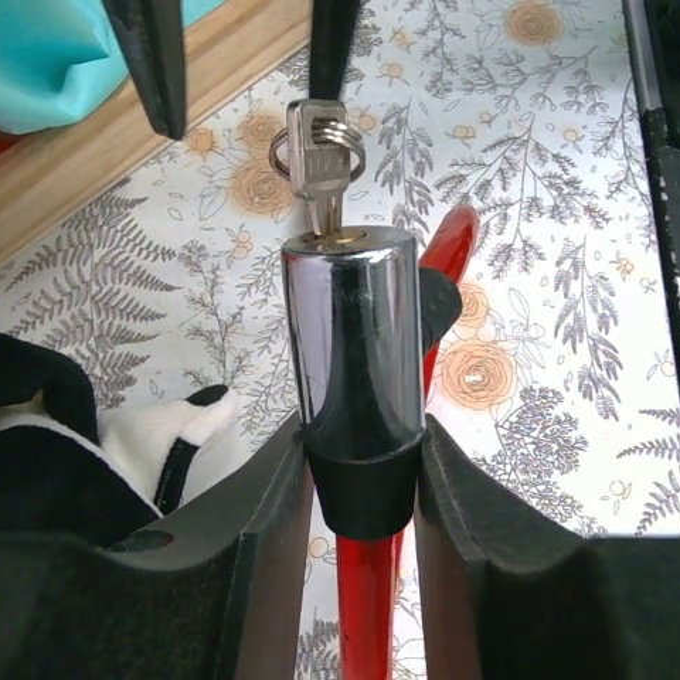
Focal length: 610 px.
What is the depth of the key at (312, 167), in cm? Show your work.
Physical size ~ 1.0 cm
Endpoints: (290, 168), (351, 166)
Size in pixels = sqrt((351 - 290)**2 + (168 - 166)**2) = 61 px
Depth = focal length * physical size / size in pixels = 610 * 1.0 / 61 = 10.0 cm
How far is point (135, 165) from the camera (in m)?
0.377
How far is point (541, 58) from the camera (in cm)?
40.8
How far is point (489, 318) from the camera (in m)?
0.341
